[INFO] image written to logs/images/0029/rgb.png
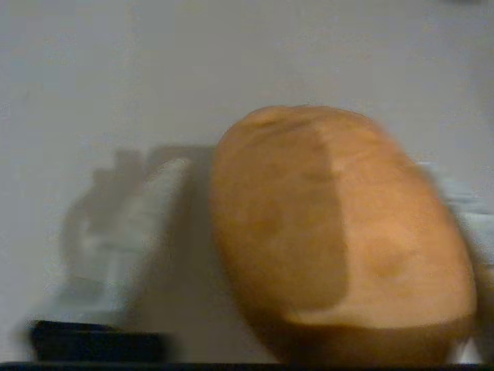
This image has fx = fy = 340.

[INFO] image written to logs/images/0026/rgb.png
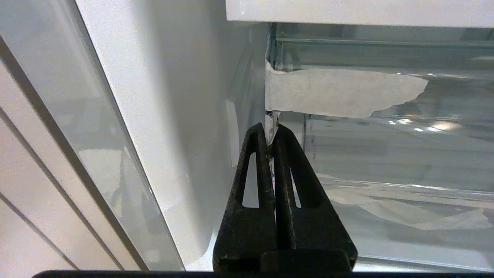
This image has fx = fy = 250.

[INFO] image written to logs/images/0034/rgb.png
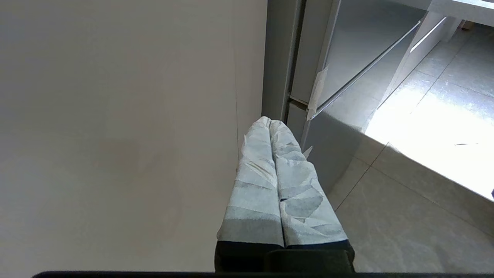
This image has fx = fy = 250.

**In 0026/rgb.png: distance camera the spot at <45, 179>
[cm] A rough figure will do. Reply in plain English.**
Approximately 13 centimetres.

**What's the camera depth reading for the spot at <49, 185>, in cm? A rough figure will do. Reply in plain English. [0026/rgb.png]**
It's 14 centimetres away.

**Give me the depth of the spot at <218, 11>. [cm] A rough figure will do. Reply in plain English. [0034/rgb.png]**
Maybe 23 centimetres.

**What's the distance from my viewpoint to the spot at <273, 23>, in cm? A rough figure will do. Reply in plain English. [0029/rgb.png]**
The camera is 20 centimetres from the spot at <273, 23>.

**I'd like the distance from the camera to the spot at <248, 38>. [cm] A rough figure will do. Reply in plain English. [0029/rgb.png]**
Looks like 19 centimetres.

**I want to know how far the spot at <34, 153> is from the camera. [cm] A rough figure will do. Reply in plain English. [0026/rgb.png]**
Maybe 12 centimetres.

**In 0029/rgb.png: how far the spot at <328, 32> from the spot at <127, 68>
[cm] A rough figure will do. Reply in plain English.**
12 centimetres

